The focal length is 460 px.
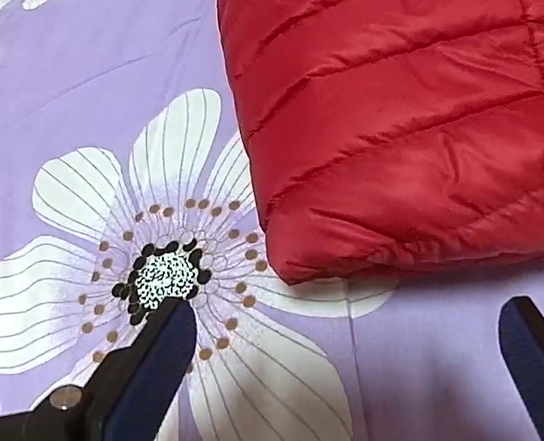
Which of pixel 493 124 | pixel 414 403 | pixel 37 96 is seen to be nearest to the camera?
pixel 493 124

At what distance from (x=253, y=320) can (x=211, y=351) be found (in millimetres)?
25

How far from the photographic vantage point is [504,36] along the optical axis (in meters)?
0.15

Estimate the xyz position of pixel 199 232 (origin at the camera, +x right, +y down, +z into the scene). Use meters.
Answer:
(-0.038, 0.007, 0.243)

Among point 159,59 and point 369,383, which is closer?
point 369,383

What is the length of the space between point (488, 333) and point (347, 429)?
0.260ft

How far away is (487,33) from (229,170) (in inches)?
6.16

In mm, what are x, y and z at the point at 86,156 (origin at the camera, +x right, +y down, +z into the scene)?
(-121, -39, 280)

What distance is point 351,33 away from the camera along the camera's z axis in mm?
164

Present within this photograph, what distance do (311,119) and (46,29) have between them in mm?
339

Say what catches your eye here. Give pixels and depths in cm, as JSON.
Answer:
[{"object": "bed", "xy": [35, 82], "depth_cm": 33.0}]

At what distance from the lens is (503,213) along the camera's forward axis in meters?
0.14

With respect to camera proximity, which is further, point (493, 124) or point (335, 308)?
point (335, 308)

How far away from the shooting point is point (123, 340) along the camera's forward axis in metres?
0.22

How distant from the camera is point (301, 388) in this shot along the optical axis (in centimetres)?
19.7

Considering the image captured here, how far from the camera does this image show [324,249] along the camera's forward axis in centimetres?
15.6

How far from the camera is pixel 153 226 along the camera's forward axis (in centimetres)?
24.8

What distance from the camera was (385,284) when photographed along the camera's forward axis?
21.6 centimetres
